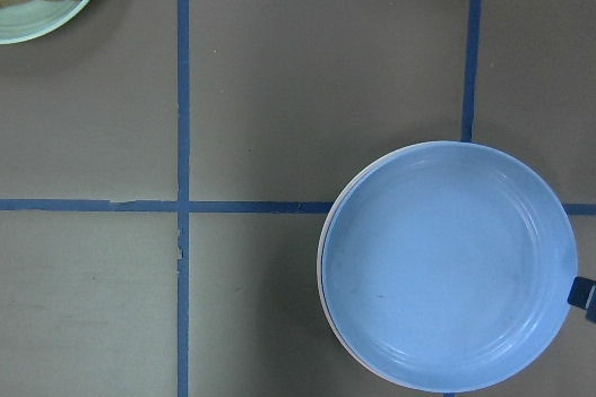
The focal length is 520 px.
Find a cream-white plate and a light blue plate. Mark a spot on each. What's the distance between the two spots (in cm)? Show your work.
Cream-white plate: pixel (19, 23), depth ≈ 43.4 cm
Light blue plate: pixel (446, 259), depth ≈ 45.6 cm
Offset across the image ≈ 41.2 cm
Depth offset = 45.6 - 43.4 = 2.2 cm
Distance = √(offset across the image² + depth offset²) = √(41.2² + 2.2²) = 41.3 cm
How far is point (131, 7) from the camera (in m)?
0.440
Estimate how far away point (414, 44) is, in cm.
44.2
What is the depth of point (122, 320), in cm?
47.2
